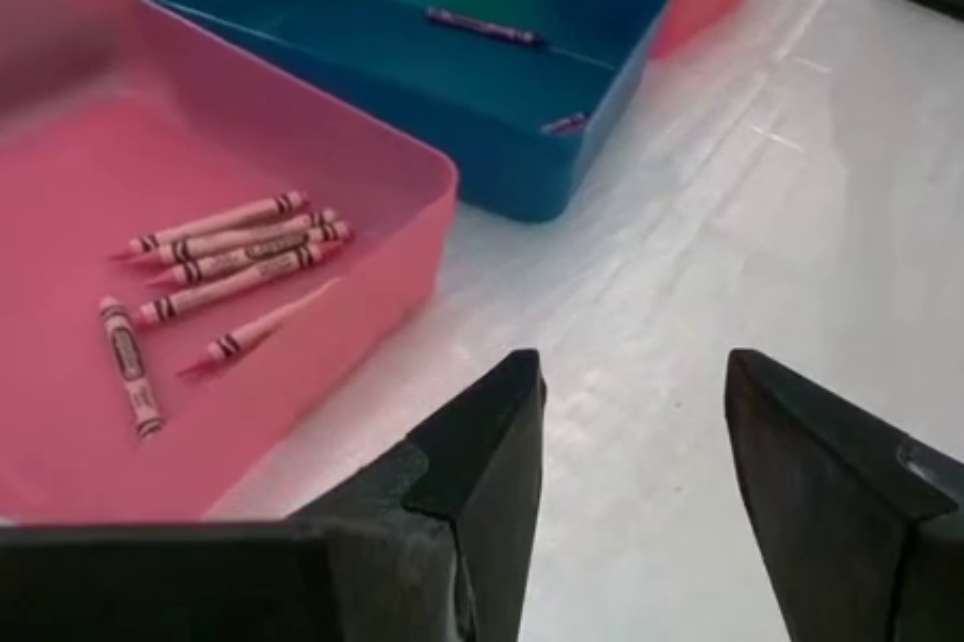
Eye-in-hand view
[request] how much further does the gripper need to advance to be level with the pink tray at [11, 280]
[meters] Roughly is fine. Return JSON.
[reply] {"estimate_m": 0.18}
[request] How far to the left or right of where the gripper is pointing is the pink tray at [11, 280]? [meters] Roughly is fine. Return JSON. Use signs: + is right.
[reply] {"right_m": -0.25}
